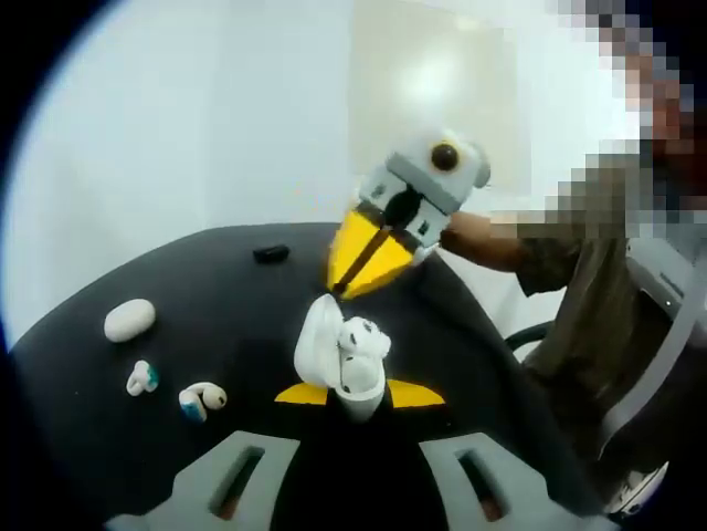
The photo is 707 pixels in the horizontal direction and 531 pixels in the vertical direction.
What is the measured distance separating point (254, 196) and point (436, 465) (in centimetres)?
84.0

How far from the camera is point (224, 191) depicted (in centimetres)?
70.8

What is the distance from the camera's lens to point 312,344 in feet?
0.28

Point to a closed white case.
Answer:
(129,321)

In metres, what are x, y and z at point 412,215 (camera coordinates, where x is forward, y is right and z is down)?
(0.199, 0.046, -0.051)

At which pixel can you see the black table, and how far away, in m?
(221,299), 0.220 m

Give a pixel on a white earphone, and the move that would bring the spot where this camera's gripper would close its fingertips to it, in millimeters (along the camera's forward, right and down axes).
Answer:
(363,335), offset (-29, 4, -24)

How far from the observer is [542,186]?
660 millimetres

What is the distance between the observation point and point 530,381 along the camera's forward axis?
11.1 cm

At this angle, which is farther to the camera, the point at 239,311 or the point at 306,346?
the point at 239,311

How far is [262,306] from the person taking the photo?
0.683 ft

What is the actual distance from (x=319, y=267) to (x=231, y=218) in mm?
627

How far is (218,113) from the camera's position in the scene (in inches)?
23.04

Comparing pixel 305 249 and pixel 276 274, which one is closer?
pixel 276 274

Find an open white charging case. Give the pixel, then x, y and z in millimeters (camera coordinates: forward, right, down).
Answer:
[331,352], at (90, -12, 32)

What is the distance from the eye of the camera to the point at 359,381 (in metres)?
0.09

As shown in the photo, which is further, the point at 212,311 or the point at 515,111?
the point at 515,111

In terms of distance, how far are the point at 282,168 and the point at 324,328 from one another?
0.74 meters

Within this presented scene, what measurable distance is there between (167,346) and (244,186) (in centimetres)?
71.9

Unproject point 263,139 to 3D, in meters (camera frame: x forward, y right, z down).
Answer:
(0.647, -0.327, -0.445)

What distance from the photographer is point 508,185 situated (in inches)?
26.55
